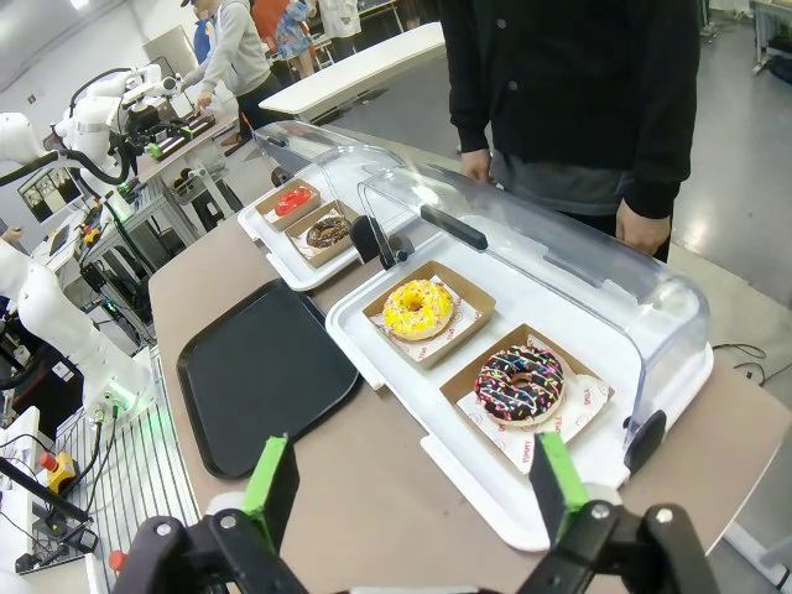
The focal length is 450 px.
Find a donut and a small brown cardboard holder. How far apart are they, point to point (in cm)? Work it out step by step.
Donut: pixel (521, 380), depth ≈ 44.2 cm
Small brown cardboard holder: pixel (474, 309), depth ≈ 57.3 cm
Gap across the image ≈ 7.6 cm
Depth gap = 57.3 - 44.2 = 13.1 cm
Total distance = √(gap across the image² + depth gap²) = √(7.6² + 13.1²) = 15.1 cm
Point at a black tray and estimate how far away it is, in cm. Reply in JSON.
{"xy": [262, 371], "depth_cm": 65.7}
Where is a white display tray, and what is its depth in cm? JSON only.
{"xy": [488, 479], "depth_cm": 41.9}
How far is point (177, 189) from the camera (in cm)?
228.7
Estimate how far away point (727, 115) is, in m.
2.044
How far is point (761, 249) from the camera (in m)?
1.373
